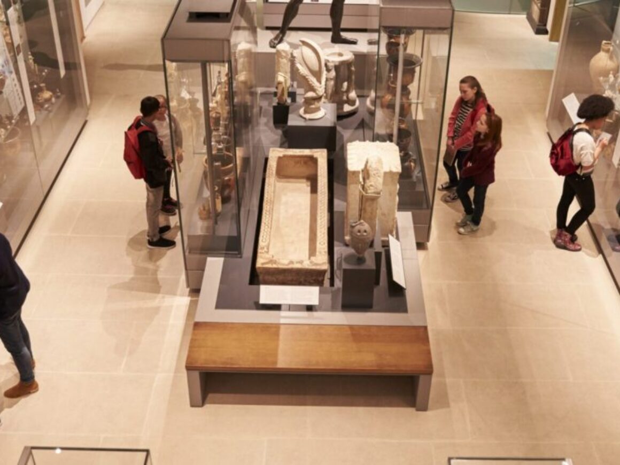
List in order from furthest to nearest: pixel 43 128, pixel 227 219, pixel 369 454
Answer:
1. pixel 43 128
2. pixel 227 219
3. pixel 369 454

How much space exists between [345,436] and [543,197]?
3829mm

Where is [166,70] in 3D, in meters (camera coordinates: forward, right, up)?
(5.75, -0.98, 1.10)

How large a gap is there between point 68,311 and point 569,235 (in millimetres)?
4450

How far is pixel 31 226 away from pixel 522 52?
7346 mm

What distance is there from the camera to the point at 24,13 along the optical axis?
305 inches

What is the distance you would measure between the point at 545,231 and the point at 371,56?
2760 mm

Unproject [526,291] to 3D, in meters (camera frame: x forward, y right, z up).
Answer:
(7.15, 1.84, -0.50)

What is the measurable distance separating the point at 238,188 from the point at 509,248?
2.67 m

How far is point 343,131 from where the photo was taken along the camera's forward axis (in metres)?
8.57

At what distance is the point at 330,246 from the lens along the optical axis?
270 inches

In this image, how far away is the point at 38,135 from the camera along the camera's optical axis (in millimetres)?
8078

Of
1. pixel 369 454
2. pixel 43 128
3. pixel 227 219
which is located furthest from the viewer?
pixel 43 128

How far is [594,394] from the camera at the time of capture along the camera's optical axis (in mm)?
6141

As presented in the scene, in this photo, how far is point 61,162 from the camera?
28.8 ft

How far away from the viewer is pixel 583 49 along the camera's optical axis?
28.0 feet

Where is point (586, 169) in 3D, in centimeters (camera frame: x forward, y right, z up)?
(714, 234, 54)

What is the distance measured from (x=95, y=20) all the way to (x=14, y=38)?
5459 millimetres

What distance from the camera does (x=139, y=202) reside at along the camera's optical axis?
27.1ft

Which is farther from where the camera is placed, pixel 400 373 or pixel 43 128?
pixel 43 128

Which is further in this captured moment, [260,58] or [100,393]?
[260,58]

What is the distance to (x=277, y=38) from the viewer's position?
1023 centimetres
